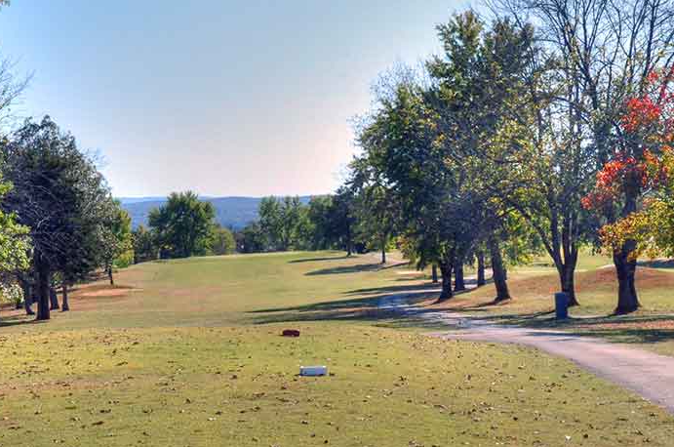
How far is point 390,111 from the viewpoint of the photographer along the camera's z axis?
5076 centimetres

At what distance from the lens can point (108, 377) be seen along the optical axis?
17.9 meters

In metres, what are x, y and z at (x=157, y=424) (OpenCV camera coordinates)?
(-2.50, 2.79, 13.12)

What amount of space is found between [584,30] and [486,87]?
5.55m

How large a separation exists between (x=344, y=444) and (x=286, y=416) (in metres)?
1.92

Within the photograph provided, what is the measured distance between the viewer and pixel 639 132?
36.4 m

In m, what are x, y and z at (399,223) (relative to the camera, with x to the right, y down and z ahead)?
(3.56, 0.03, 54.41)

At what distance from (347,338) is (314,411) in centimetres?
1182

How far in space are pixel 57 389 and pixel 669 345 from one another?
624 inches

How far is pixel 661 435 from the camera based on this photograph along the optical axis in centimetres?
1280

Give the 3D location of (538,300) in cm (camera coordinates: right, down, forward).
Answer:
(1035, 393, 4910)

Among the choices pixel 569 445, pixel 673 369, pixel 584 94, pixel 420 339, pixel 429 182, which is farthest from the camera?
pixel 429 182

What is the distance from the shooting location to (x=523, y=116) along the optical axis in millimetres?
40989

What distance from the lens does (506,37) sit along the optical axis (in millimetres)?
43344

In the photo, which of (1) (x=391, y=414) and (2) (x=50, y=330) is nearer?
(1) (x=391, y=414)

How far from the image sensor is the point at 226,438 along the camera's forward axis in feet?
40.1

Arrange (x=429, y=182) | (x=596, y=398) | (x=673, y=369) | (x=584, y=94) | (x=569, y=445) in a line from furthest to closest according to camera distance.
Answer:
(x=429, y=182) > (x=584, y=94) > (x=673, y=369) > (x=596, y=398) > (x=569, y=445)

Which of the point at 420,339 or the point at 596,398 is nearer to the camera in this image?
the point at 596,398

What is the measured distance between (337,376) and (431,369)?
2.68 meters

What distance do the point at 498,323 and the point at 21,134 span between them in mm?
30555

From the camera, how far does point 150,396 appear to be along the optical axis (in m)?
15.5

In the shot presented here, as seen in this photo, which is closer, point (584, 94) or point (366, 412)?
point (366, 412)

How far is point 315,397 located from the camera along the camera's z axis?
1534 cm
